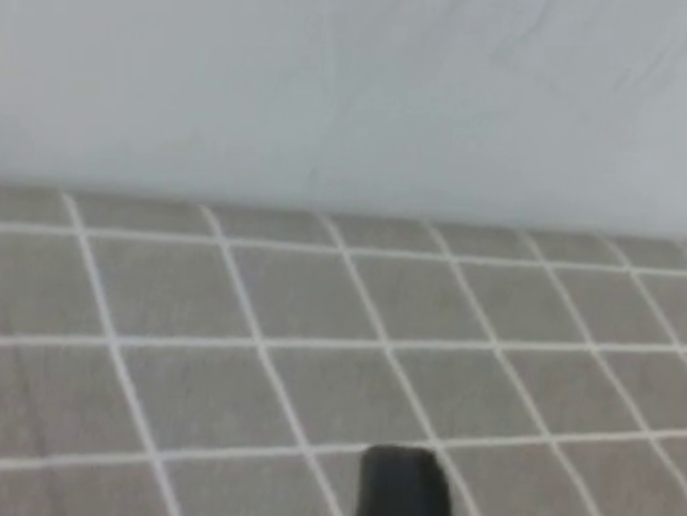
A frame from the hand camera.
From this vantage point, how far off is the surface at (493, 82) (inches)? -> Roughly 16.5 inches.
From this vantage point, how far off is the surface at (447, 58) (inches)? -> Roughly 15.8 inches.
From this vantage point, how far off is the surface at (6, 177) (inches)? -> Roughly 14.3 inches.
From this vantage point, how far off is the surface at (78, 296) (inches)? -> Roughly 13.7 inches.
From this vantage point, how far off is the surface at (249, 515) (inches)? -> Roughly 12.5 inches.
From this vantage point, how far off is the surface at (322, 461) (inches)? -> Roughly 13.5 inches.
